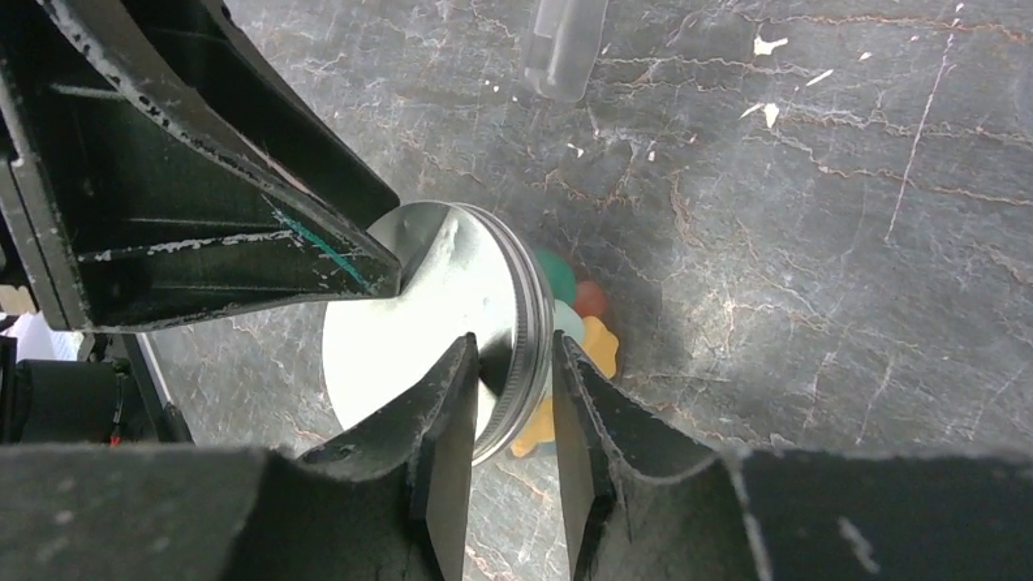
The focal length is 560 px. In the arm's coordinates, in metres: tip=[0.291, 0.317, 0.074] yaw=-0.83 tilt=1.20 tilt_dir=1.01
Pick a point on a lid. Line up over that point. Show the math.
Lid: at (414, 308)
Where the gripper would land: (514, 346)
Error right in the picture ~ -0.035 m
Error up in the picture ~ 0.013 m
Picture right, in the arm's axes = (cos(yaw), sin(yaw)) = (cos(-0.83), sin(-0.83)) = (0.675, -0.738)
Picture up, in the arm's axes = (-sin(yaw), cos(yaw)) = (0.738, 0.675)
Move = error right * picture right + error up * picture up = -0.035 * (0.675, -0.738) + 0.013 * (0.738, 0.675) = (-0.014, 0.035) m
Target = tip + move = (0.291, 0.317) + (-0.014, 0.035) = (0.277, 0.352) m
Length of the move = sqrt((-0.014)**2 + 0.035**2) = 0.038 m
Lined up before the move (within 0.02 m)? 0.038 >= 0.02, so no
